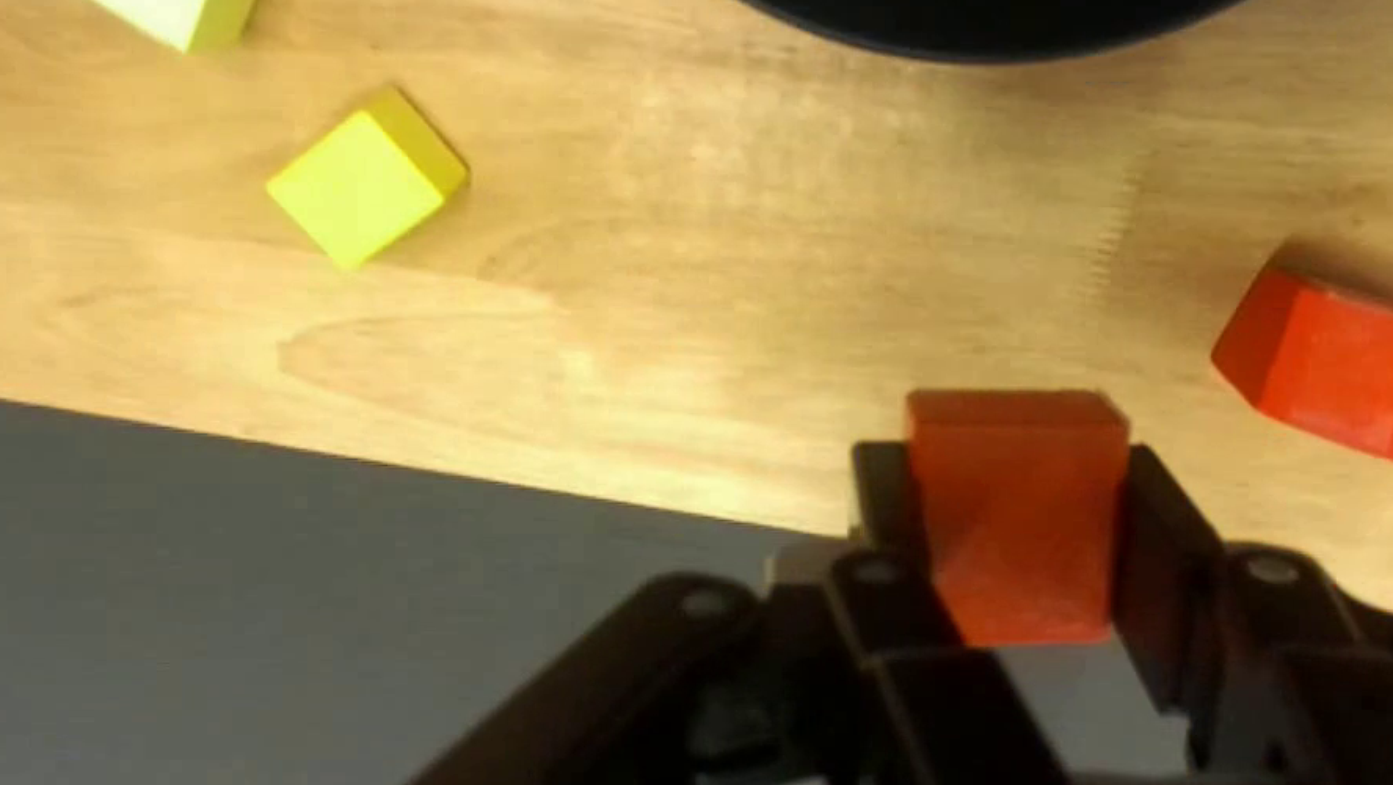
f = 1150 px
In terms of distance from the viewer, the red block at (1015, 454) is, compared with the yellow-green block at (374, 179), closer.
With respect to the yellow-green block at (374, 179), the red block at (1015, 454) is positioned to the right in the frame.
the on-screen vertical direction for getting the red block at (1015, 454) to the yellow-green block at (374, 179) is up
